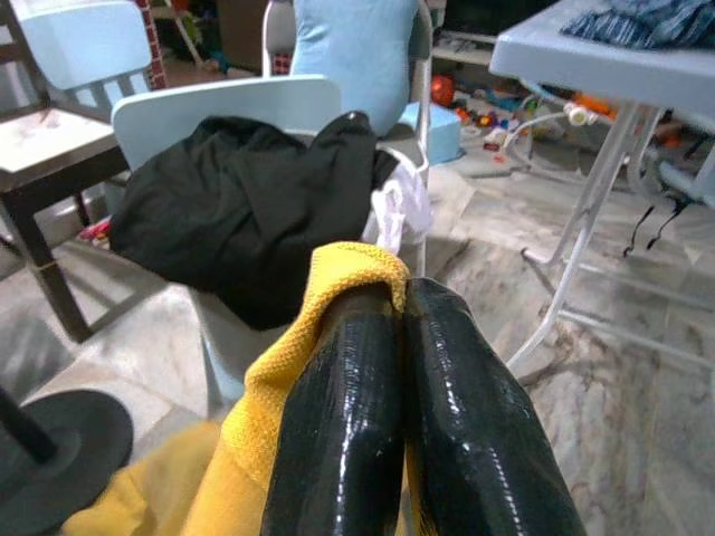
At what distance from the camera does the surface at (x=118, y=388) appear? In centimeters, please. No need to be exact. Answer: Approximately 101cm.
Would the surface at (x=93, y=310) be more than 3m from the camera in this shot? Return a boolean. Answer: false
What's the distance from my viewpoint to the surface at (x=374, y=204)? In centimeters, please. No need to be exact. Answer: Somewhere near 52cm.
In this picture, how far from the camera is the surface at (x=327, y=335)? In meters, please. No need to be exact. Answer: It's roughly 0.07m from the lens.
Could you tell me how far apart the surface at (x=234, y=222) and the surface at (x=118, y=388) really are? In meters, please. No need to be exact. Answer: Roughly 0.76m in a straight line.
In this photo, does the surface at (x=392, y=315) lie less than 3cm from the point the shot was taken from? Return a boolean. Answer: false
